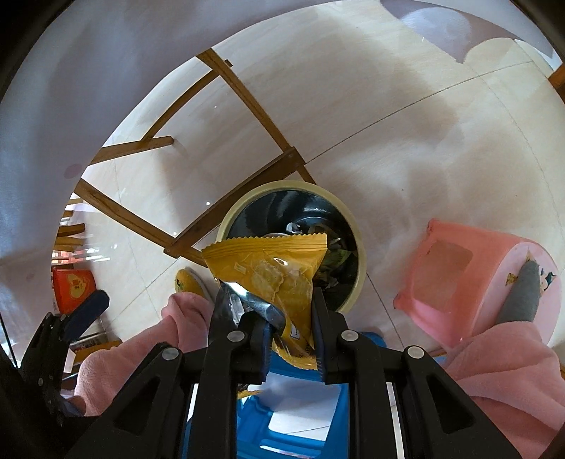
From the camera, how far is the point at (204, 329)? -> 0.552 m.
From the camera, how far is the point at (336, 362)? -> 0.067 m.
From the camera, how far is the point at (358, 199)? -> 0.555 m.
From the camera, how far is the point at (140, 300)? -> 0.793 m.
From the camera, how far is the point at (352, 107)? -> 0.541 m.
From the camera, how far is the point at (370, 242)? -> 0.552 m.
